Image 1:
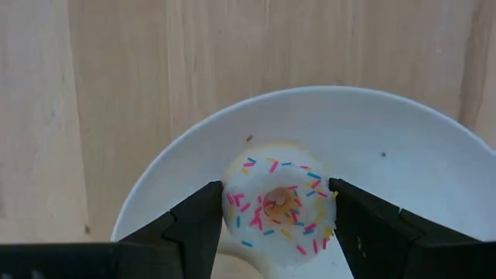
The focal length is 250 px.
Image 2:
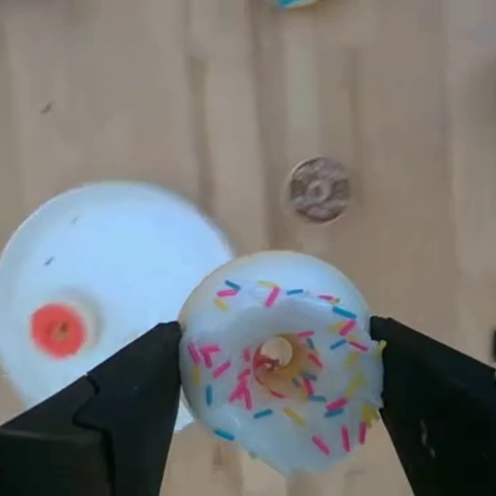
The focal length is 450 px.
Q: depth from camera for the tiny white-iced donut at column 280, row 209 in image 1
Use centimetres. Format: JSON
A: {"estimate_cm": 9.9}
